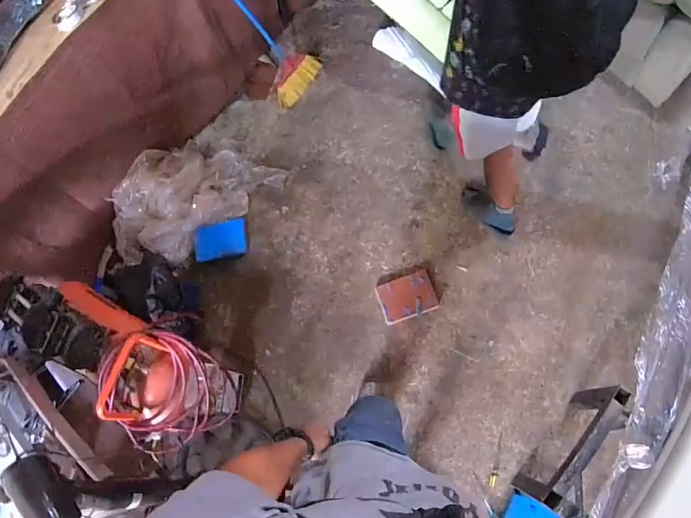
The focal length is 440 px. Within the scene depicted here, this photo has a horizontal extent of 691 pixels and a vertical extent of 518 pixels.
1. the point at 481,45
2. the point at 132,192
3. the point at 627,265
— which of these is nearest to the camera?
the point at 481,45

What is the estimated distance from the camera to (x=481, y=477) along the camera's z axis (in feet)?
4.220

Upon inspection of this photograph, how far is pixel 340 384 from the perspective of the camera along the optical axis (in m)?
1.443

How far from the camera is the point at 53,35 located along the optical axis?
110.8 centimetres

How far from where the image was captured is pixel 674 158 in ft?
5.200

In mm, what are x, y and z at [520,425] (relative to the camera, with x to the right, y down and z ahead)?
(611, 574, 1341)

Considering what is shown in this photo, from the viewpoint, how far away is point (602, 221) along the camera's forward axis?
1.540 m

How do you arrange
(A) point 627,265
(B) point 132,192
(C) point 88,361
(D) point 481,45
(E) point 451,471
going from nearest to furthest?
(D) point 481,45
(C) point 88,361
(E) point 451,471
(A) point 627,265
(B) point 132,192

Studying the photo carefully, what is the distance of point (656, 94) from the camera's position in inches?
64.46

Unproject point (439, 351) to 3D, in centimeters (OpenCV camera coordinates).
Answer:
(32.9, 32.0, 146.3)

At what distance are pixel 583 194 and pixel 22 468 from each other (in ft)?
6.428

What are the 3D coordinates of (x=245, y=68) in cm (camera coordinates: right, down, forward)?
(-45.9, -89.1, 184.9)

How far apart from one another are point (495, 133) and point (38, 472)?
1.409 meters

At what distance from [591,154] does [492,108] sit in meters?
0.914

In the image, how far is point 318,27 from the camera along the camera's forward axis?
2046 mm

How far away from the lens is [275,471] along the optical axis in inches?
20.08

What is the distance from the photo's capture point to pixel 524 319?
1.446 m

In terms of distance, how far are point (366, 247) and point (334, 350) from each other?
408mm

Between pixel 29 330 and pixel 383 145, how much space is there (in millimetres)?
1453

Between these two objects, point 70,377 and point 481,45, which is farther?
point 70,377

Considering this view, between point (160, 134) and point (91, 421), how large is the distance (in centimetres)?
124.1

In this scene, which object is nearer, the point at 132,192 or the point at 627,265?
the point at 627,265

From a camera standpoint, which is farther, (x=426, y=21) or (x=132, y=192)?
(x=132, y=192)
